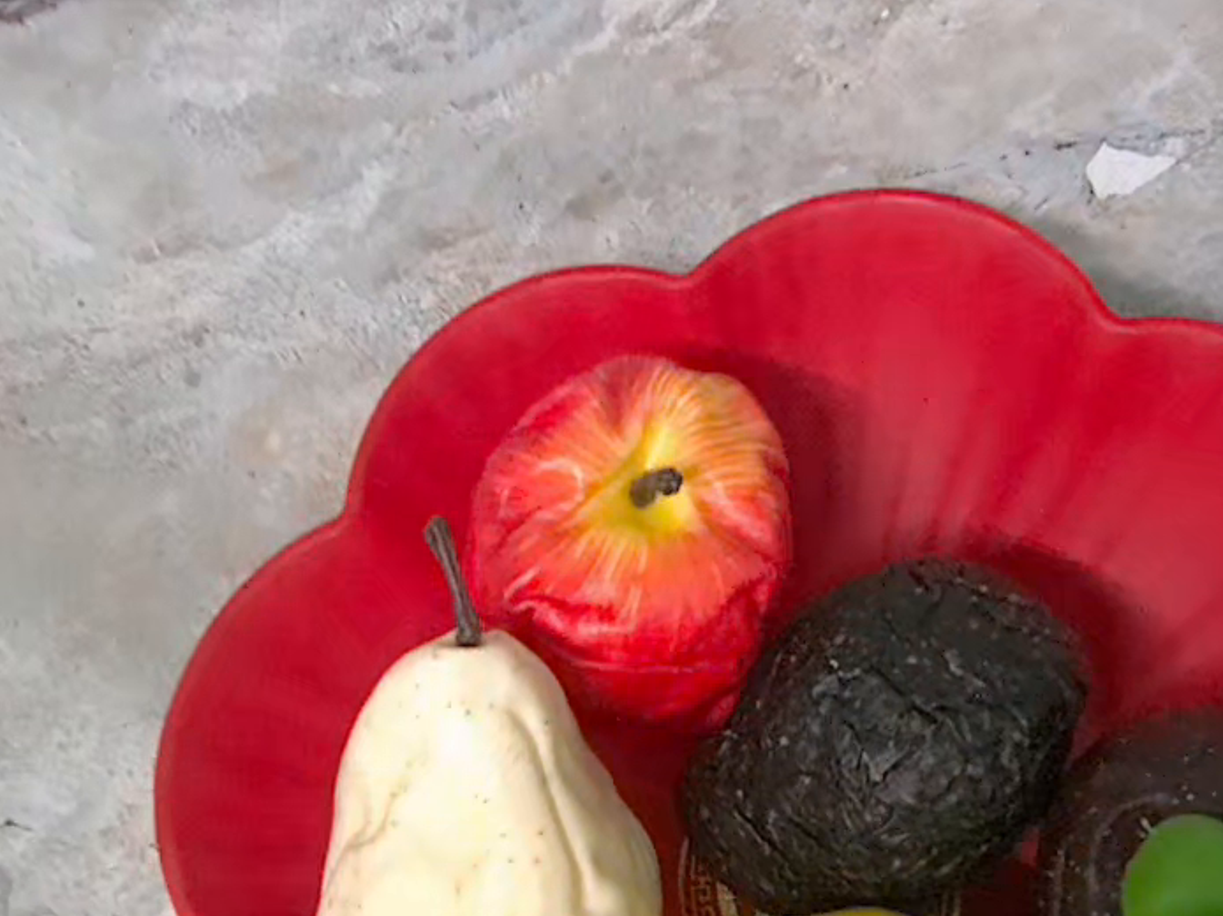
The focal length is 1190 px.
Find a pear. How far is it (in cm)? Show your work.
Location: (487, 899)
Edge pixels: (334, 817), (655, 870)
Apparent size = sqrt((655 - 334)^2 + (870 - 817)^2) = 325 px
True size: about 5.5 cm
Distance from the camera = focal length * true size / apparent size = 1190 * 5.5 / 325 = 20.1 cm
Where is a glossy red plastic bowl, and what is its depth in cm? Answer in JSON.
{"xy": [1181, 474], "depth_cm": 23.7}
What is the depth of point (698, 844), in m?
0.233
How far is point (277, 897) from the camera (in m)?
0.238
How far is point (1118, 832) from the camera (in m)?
0.194
